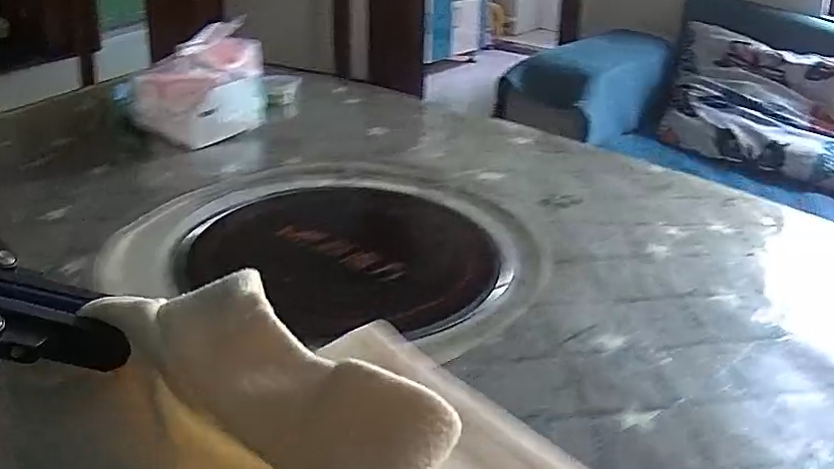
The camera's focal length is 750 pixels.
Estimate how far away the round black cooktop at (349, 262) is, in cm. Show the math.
Actual size ≈ 22.8 cm
Opposite edges: (179, 275), (500, 252)
Size in pixels = √((500 - 179)² + (275 - 252)²) = 322 px
Distance = focal length · actual size / size in pixels = 750 · 22.8 / 322 = 53.1 cm
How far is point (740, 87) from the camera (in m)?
1.688
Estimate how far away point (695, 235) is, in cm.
56.0
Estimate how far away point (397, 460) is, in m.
0.157
